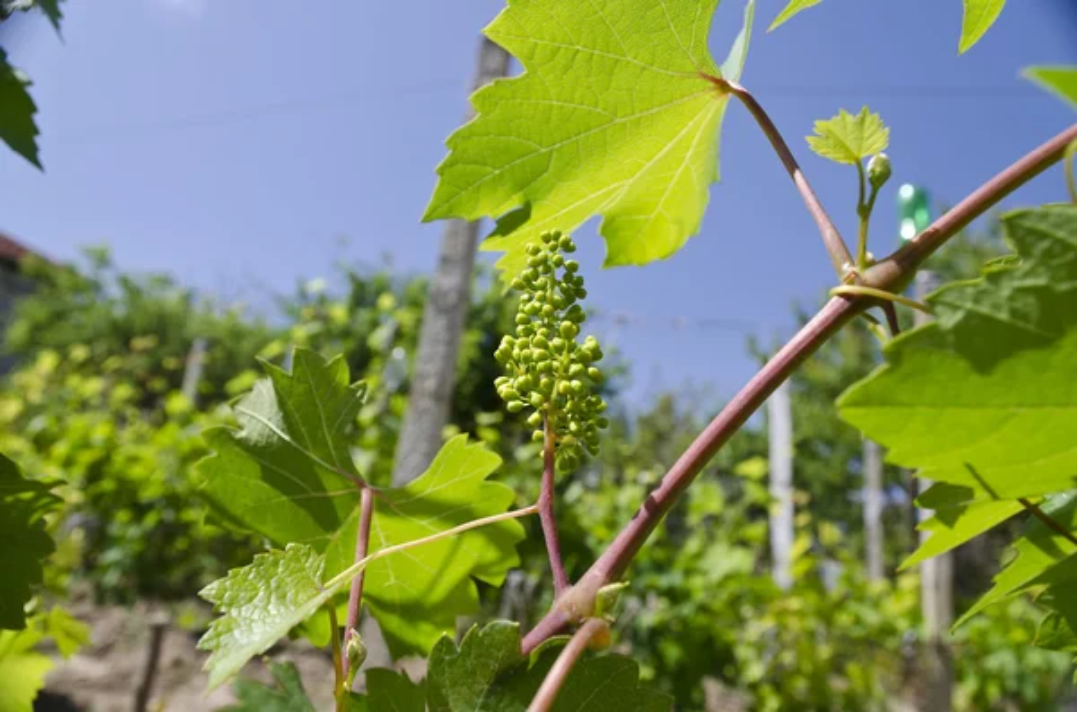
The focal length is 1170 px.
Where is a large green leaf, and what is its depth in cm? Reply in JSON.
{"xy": [325, 490], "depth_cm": 36.2}
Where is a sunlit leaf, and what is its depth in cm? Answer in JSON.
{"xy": [849, 137], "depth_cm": 32.0}
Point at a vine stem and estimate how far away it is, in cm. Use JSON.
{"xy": [424, 540], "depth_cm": 30.1}
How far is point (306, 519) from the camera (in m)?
0.363
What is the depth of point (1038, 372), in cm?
23.6
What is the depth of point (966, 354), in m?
0.235
